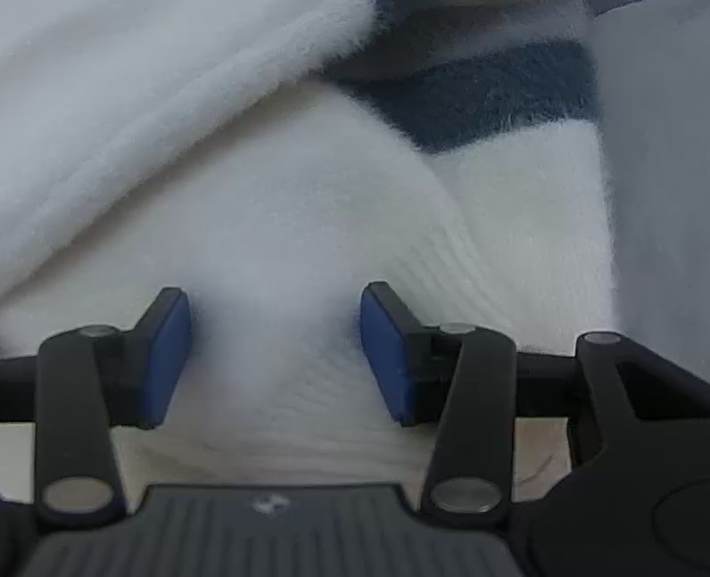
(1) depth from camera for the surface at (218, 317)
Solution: 14.7 cm.
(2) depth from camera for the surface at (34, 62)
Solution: 19.3 cm.
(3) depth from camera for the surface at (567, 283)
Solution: 16.1 cm.
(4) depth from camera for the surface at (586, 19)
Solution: 19.7 cm.
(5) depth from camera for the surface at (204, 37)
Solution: 16.3 cm.
